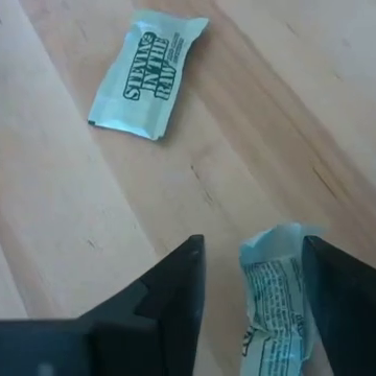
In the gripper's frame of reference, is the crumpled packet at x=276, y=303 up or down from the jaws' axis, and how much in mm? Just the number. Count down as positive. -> 13
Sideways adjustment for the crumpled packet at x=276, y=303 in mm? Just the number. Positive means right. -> 6
